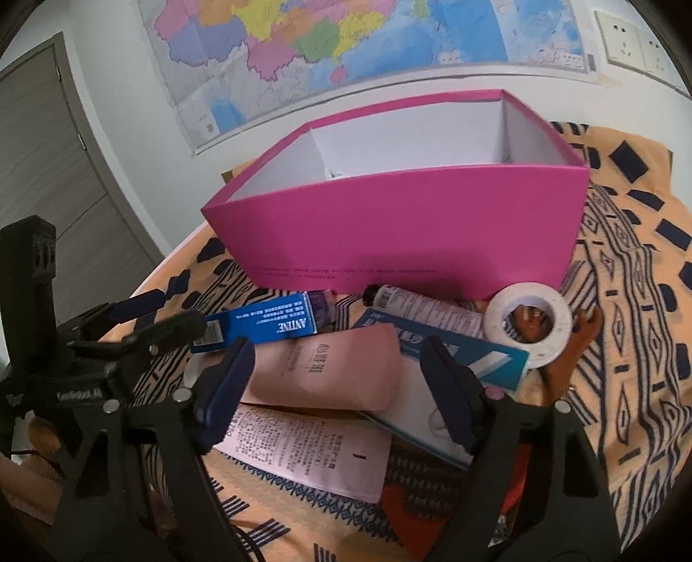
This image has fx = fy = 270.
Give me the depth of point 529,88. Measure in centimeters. Approx. 23.3 cm
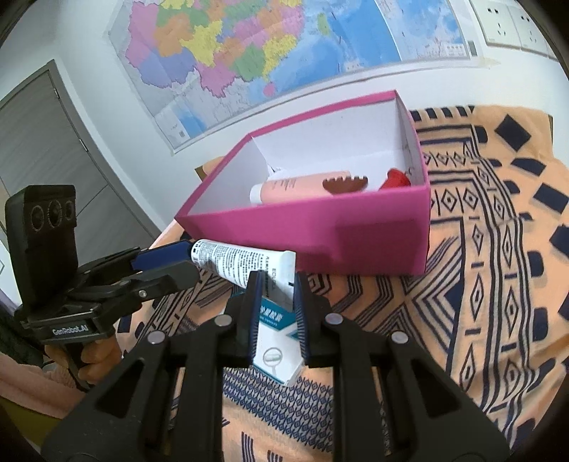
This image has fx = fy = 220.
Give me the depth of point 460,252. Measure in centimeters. Approx. 15.7 cm
